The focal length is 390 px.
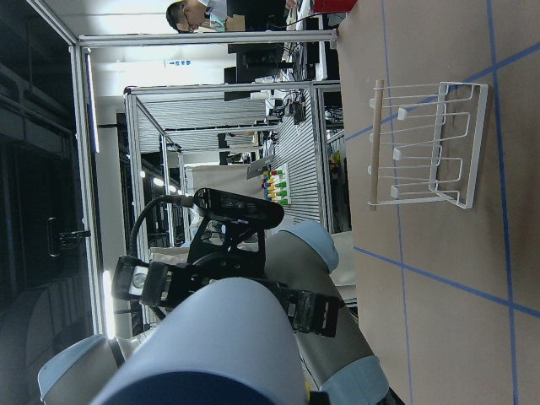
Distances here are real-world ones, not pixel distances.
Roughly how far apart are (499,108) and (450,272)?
35.8 centimetres

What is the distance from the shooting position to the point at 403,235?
1038 mm

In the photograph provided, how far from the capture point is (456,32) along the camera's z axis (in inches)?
29.09

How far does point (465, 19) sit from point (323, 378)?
2.193ft

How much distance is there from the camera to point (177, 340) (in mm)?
125

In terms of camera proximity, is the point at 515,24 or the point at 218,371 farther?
the point at 515,24

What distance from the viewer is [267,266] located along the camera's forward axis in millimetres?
476

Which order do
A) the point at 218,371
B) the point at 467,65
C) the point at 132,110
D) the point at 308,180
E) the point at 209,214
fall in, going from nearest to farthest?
the point at 218,371 → the point at 209,214 → the point at 467,65 → the point at 132,110 → the point at 308,180

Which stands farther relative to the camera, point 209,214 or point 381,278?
point 381,278

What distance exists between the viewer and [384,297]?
1210 millimetres

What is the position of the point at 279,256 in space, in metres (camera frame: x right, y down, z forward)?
(0.012, 0.068, 0.484)

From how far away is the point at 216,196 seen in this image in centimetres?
36.2

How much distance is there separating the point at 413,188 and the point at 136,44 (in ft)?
3.35

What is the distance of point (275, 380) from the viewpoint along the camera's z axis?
0.12m

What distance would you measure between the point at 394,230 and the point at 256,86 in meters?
1.18

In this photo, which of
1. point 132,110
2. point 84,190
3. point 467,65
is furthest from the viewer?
point 132,110

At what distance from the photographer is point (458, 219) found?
0.79 m

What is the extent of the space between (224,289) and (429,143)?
77.9cm

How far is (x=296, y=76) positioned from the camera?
236.6cm

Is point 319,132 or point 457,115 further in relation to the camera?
point 319,132

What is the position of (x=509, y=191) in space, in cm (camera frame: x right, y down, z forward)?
(39.3, -1.5, 63.8)

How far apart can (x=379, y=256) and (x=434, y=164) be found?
0.46m

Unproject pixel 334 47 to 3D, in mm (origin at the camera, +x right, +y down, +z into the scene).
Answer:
(273, -651, 1650)
